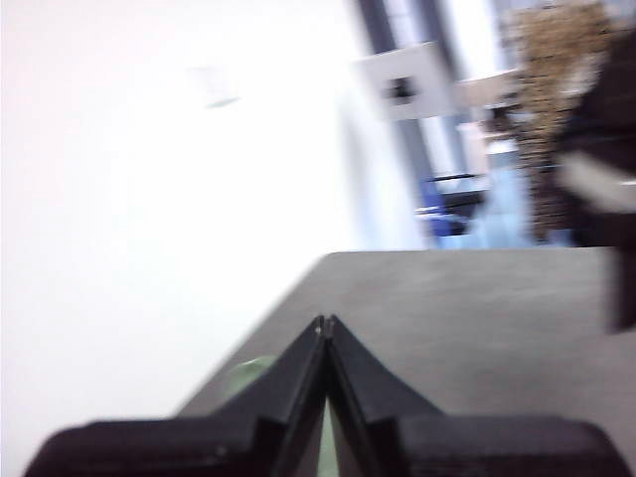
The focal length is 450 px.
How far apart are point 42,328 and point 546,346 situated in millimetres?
774

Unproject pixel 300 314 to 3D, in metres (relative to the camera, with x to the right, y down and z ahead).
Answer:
(-0.056, 0.172, 1.027)

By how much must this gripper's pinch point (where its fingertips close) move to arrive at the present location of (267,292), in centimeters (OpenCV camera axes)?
(-14.4, 10.7, 99.4)

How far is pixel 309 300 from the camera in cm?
106.7

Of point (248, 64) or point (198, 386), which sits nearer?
point (198, 386)

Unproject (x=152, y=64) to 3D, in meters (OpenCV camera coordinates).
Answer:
(-0.327, -0.332, 0.858)

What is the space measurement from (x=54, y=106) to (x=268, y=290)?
61.0 centimetres

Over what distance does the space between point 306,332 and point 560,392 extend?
0.637 m

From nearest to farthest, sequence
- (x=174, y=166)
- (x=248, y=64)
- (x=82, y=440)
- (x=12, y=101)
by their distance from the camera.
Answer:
(x=82, y=440)
(x=12, y=101)
(x=174, y=166)
(x=248, y=64)

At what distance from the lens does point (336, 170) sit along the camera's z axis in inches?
56.01

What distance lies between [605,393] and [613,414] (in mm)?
36

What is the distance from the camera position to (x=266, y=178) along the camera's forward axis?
113.7cm

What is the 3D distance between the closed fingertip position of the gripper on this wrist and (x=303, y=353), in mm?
29

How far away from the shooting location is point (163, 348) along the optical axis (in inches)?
34.25

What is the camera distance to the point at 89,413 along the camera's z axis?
753 millimetres

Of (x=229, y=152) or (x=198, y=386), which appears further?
(x=229, y=152)

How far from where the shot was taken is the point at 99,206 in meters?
0.766

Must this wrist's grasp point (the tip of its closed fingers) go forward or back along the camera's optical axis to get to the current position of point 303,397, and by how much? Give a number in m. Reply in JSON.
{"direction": "back", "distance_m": 0.044}

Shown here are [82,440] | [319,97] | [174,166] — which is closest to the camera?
[82,440]

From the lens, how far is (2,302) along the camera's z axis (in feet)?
2.105

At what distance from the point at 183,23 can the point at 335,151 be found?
61.1 centimetres

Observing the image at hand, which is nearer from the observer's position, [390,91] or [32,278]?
[32,278]

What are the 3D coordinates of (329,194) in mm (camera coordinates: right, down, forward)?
(13, -138, 1384)

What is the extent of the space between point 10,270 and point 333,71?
1090mm

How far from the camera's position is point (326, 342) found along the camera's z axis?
0.364 ft

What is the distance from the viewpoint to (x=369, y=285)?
1.037 m

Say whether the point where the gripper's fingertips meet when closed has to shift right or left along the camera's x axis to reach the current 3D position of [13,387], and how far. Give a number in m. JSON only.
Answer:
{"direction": "left", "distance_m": 0.451}
